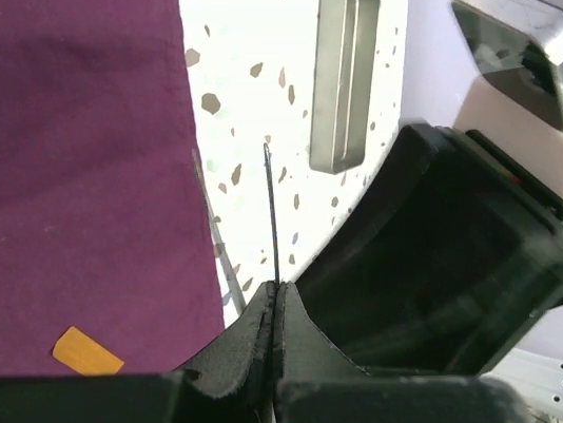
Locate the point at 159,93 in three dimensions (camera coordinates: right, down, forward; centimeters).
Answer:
(-8.1, -7.9, 27.9)

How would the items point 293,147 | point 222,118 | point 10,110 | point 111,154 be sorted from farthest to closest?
point 293,147, point 222,118, point 111,154, point 10,110

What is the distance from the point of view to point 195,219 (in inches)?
13.23

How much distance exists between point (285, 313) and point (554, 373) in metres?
0.443

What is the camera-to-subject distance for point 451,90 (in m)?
0.648

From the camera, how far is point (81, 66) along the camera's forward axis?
23.3cm

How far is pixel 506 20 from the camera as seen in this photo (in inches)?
4.11

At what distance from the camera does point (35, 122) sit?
22.0 centimetres

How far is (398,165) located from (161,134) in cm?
19.0

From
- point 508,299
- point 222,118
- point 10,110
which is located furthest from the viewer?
point 222,118

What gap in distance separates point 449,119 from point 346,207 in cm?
25.3

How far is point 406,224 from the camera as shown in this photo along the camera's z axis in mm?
149

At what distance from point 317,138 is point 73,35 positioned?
27.7 cm

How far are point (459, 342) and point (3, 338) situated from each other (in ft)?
0.775

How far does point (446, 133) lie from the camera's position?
0.148 m

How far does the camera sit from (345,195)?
0.572m

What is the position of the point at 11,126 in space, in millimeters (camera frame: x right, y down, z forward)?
(-135, -43, 211)

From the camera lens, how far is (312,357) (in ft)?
0.261

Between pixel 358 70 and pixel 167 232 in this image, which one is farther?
pixel 358 70

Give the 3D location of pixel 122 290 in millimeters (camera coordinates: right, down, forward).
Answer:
(-111, 55, 292)

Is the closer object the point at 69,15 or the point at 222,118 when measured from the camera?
the point at 69,15

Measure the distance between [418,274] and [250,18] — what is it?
0.272 meters

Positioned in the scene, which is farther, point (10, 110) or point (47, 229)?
point (47, 229)
